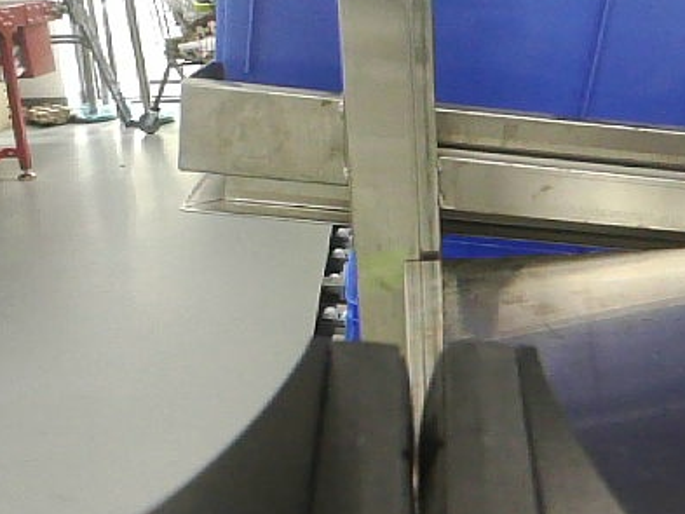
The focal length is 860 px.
So which is further, the steel post at 382,94 or the point at 668,20? Answer: point at 668,20
How much further from the lens than the point at 284,427 is the point at 6,330, in meters? Round it. Leave out the unit. Answer: 2.10
Where along the depth axis is the point at 579,216, counting from the camera, in meters? Round it. Leave out the unit. Answer: 0.61
Determine whether the point at 354,197 is positioned at a distance of less than 0.24 m from the camera. True or false? Answer: false
Find the distance between the point at 614,431 and the camera. [meters] Round it. Leave out the unit. Answer: 0.37
Camera-to-point at 70,340 range, in meters? Round it. Leave out the unit. Answer: 2.11
